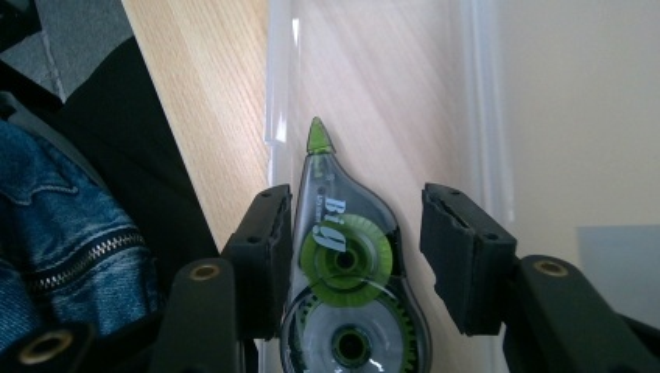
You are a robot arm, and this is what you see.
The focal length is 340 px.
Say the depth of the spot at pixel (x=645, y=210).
4.3 inches
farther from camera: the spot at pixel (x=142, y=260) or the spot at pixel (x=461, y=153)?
The spot at pixel (x=142, y=260)
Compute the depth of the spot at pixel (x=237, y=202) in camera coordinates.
5.5 inches
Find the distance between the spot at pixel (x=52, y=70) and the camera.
38.7 inches
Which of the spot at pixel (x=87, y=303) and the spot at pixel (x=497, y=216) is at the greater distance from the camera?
The spot at pixel (x=87, y=303)
